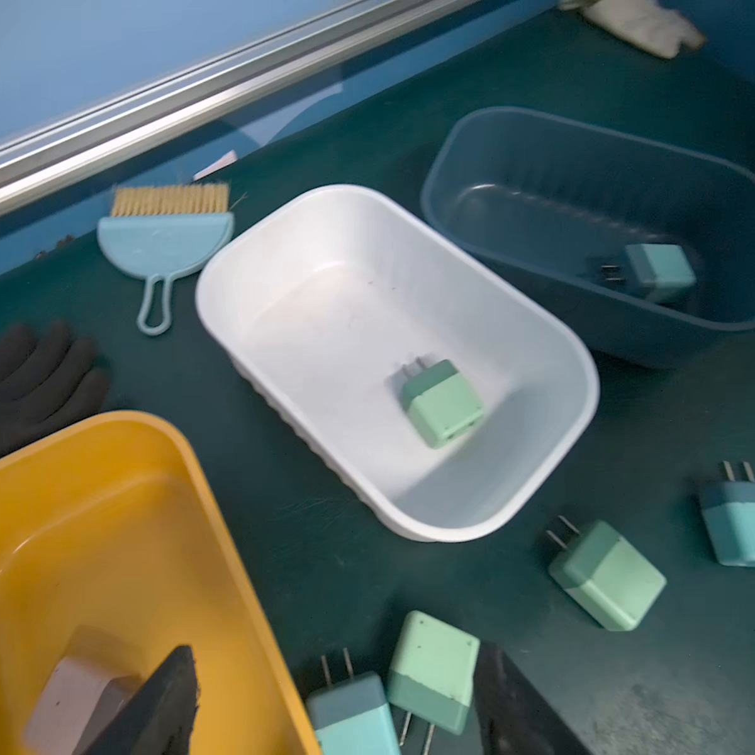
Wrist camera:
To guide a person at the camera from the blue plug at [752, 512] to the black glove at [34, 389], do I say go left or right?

left

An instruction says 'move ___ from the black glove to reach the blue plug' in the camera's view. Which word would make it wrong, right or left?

left

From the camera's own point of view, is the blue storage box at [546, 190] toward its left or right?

right

